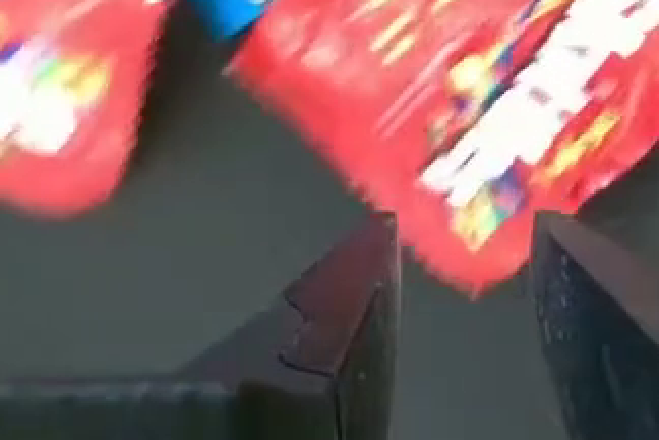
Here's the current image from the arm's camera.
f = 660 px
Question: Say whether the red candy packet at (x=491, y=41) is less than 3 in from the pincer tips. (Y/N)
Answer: Y

